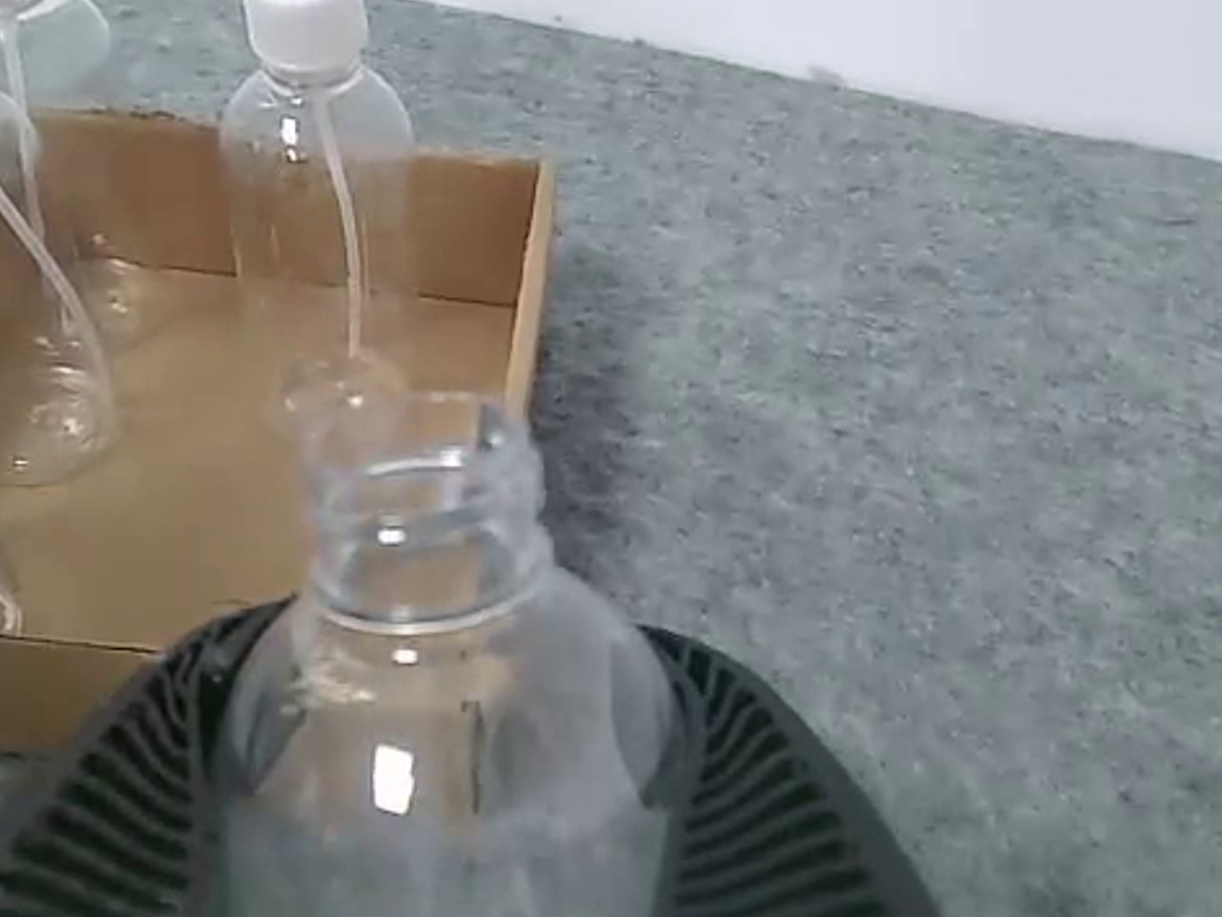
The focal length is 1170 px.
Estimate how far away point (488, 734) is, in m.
0.10
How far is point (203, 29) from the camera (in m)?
0.40
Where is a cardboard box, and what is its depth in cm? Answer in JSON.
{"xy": [179, 532], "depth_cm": 26.9}
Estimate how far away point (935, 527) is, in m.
0.27
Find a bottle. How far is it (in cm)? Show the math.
Location: (444, 765)
Edges: (229, 708), (674, 708)
Size in the image = 674 - 229 = 445 px
Physical size ≈ 4.1 cm
Distance = focal length × physical size / size in the image = 1170 × 4.1 / 445 = 10.8 cm
